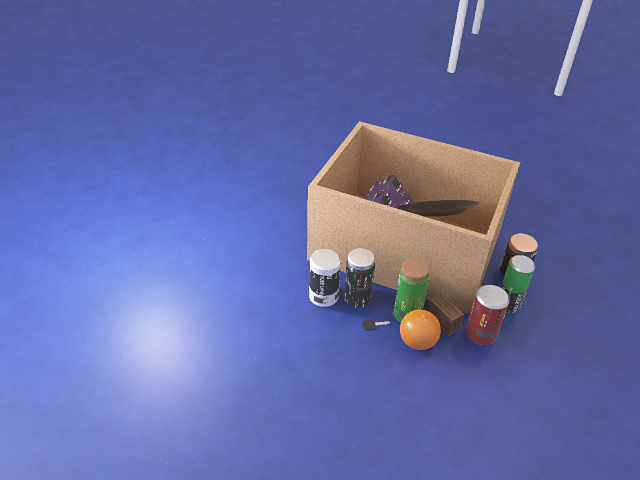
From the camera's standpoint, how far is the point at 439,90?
2089 mm

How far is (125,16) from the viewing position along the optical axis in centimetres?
249.7

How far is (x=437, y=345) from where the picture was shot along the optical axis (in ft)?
4.16

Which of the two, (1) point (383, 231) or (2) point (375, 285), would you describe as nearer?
(1) point (383, 231)

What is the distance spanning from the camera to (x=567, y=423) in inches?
44.75

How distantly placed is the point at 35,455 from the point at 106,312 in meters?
0.34

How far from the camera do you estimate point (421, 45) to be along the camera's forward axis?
7.727ft

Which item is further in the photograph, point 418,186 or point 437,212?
point 418,186

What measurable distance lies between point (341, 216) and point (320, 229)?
2.94 inches

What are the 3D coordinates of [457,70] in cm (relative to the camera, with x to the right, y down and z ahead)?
(50.3, -62.1, 220.4)

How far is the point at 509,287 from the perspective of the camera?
4.231ft

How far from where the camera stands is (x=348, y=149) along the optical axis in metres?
1.45

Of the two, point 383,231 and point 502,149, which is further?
point 502,149

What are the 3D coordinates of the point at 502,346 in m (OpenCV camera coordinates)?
(0.385, 0.224, 1.268)

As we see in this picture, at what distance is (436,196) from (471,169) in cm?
12.7

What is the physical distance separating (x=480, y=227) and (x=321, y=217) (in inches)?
17.63

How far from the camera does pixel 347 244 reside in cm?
135.9
